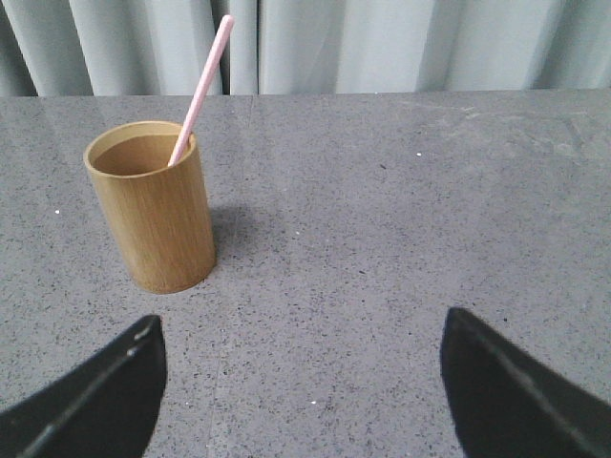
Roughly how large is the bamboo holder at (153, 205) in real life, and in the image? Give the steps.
Actual size ≈ 14.6 cm
Edge pixels: (129, 124), (191, 286)
Size in pixels = √((191 − 129)² + (286 − 124)²) = 173 px
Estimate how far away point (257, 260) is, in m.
0.444
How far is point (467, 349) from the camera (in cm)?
10.0
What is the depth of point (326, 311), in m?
0.400
